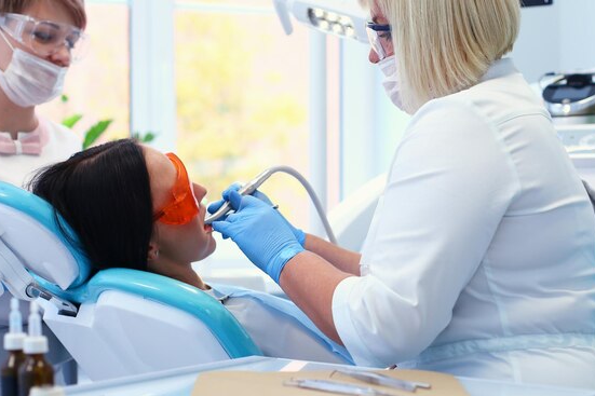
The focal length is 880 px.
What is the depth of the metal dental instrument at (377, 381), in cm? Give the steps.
Endpoints: (337, 369), (427, 389)
Real size ≈ 11.4 cm
Apparent size = √((427 - 337)² + (389 - 369)²) = 92 px
Distance = focal length × real size / apparent size = 880 × 11.4 / 92 = 109.0 cm
